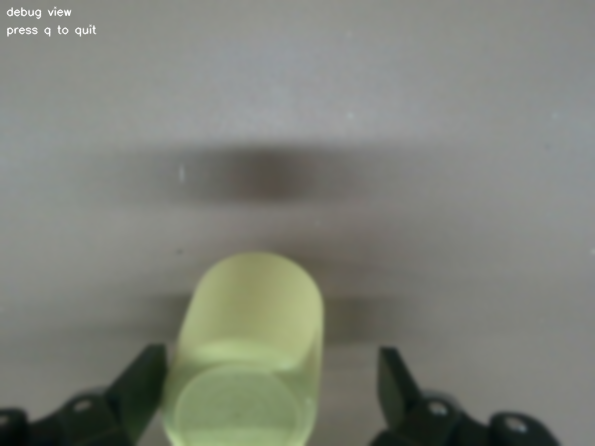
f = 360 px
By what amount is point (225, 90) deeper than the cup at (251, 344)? around 5.5 cm
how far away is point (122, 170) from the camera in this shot around 19.2 cm
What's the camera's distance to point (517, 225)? around 20.5 cm
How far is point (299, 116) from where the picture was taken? around 19.0 cm
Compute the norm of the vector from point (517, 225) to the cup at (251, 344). around 16.6 cm
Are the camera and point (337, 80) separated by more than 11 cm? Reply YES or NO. YES
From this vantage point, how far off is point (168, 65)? around 18.2 cm
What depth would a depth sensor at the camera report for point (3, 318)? around 20.5 cm
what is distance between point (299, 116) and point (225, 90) around 4.1 cm
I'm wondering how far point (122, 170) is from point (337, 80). around 12.4 cm
